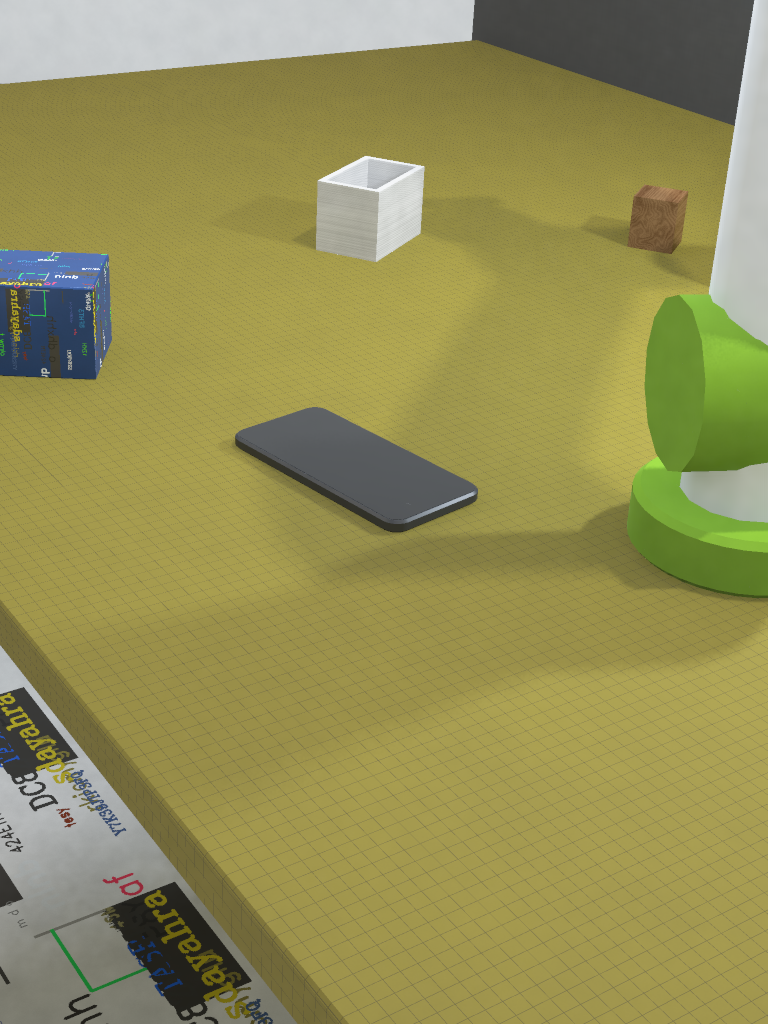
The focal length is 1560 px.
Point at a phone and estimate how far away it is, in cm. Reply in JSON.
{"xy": [357, 469], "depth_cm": 95.0}
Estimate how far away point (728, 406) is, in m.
0.81
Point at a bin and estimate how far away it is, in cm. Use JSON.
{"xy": [368, 210], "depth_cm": 129.5}
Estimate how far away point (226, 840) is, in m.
0.66
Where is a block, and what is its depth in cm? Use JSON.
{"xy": [657, 219], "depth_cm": 135.8}
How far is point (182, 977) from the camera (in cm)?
140.6
